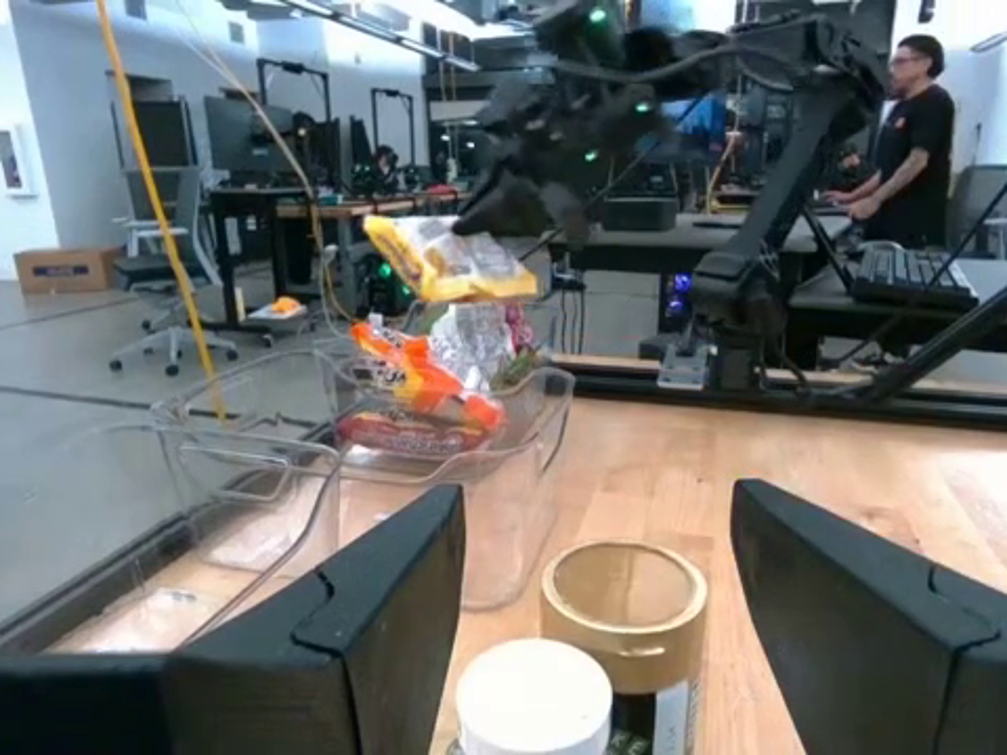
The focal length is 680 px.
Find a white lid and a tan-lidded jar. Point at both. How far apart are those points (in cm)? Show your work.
White lid: pixel (536, 691), depth ≈ 19.0 cm
Tan-lidded jar: pixel (624, 588), depth ≈ 25.1 cm
Offset across the image ≈ 3.5 cm
Depth offset = 25.1 − 19.0 = 6.1 cm
Total distance = √(offset across the image² + depth offset²) = √(3.5² + 6.1²) = 7.0 cm
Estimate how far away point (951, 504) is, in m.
0.525
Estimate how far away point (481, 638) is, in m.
0.378
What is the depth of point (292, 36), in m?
4.878
